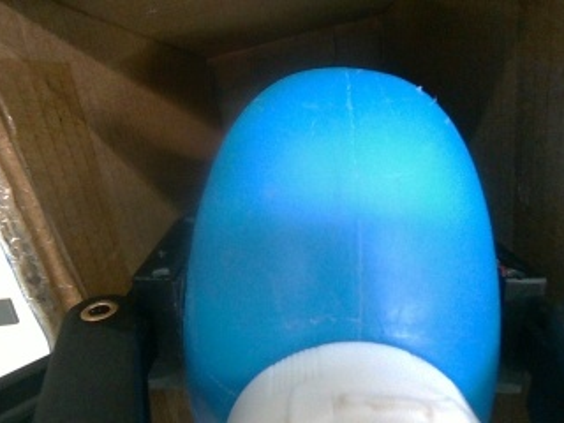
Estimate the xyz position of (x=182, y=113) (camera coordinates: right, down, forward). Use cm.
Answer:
(-4.0, -4.0, 15.5)

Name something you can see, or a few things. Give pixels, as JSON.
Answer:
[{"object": "blue bottle", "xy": [344, 238]}, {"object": "white cap", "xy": [349, 399]}]

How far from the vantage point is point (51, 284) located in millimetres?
65

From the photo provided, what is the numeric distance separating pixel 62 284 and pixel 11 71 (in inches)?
1.56

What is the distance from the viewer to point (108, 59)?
0.102 m

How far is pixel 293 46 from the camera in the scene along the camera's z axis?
20.6cm

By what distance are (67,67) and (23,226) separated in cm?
3.9

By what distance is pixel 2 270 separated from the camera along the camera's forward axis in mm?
277

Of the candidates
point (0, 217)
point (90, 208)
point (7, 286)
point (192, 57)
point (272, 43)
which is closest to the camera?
point (0, 217)

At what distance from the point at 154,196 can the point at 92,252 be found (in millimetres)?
36

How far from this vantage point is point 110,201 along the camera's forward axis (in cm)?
9.5

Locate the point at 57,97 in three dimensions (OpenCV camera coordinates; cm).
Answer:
(-4.7, -2.4, 8.0)

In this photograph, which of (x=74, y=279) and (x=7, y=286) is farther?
(x=7, y=286)

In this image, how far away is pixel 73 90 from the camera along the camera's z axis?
86mm

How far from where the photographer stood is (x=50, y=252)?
0.072 metres

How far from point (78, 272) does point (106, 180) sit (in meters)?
0.028

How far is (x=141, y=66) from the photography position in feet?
0.403
